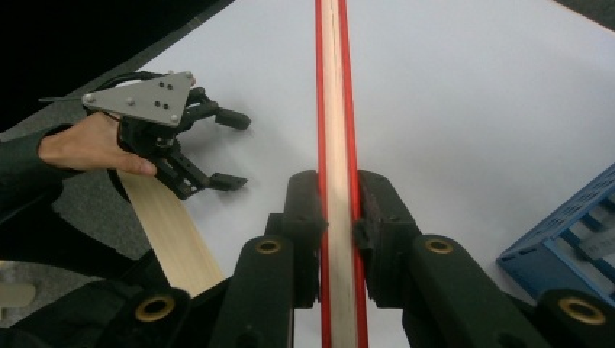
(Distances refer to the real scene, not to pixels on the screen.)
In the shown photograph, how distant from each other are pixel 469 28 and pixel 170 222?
44.3cm

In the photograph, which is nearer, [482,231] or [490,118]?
[482,231]

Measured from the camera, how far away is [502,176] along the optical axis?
0.32 m

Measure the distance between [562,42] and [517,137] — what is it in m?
0.13

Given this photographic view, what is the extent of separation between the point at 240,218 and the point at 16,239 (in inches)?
12.40

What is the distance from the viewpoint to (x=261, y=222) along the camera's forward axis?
35.2cm

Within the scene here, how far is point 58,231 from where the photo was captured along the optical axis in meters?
0.46

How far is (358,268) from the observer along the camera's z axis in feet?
0.28

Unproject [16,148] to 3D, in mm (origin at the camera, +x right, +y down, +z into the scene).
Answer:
(-296, -26, 320)

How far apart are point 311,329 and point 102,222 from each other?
1.12 m

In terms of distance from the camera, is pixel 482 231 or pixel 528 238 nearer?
pixel 528 238

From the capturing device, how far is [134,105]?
25.9cm

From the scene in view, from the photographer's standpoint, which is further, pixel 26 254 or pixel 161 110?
pixel 26 254

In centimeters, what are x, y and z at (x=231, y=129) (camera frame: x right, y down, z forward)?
(-9.8, -5.7, 40.7)

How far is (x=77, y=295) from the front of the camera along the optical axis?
1.505ft

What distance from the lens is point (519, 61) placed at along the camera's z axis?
357 mm

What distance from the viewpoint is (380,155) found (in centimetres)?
35.0
